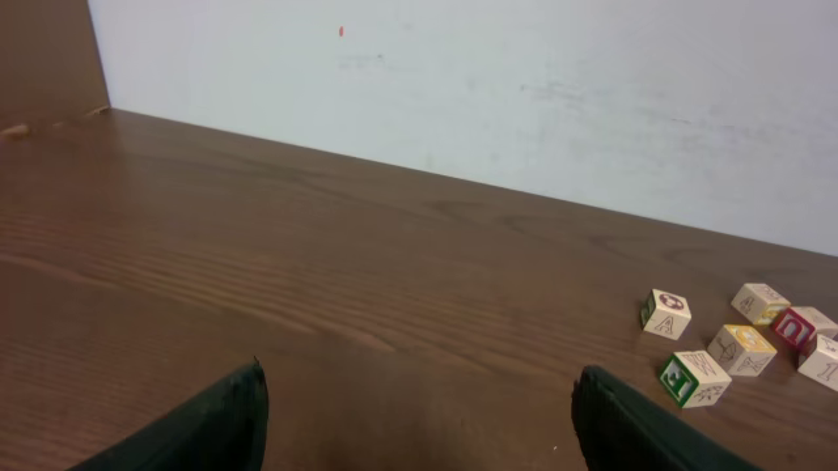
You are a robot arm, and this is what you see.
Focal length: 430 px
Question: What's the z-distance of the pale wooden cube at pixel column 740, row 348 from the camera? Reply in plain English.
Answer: The camera is 34.6 centimetres from the pale wooden cube at pixel column 740, row 348.

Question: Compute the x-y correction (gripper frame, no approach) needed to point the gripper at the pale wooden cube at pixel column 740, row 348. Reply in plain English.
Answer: Aligning the claw with the pale wooden cube at pixel column 740, row 348 in the gripper frame takes 26.2 centimetres right and 16.3 centimetres down.

